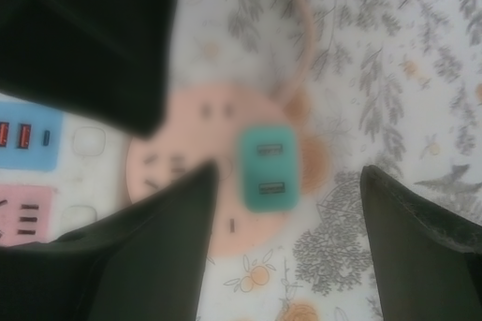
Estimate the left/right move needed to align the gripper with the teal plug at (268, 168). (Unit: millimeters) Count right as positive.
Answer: -10
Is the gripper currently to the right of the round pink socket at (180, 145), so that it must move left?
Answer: Yes.
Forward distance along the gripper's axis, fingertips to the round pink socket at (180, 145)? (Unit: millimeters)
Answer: 43
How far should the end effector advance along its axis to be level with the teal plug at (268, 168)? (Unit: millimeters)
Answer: 14
